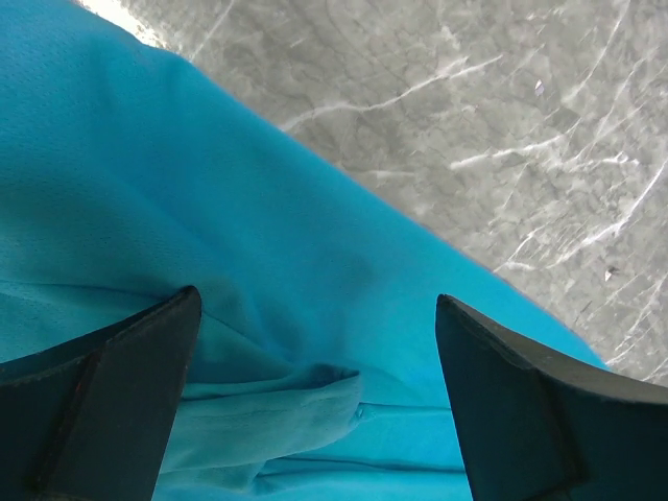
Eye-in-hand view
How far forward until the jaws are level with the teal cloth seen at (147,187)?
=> Close to 0.024m.
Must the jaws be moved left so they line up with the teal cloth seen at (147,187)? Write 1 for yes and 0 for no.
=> 1
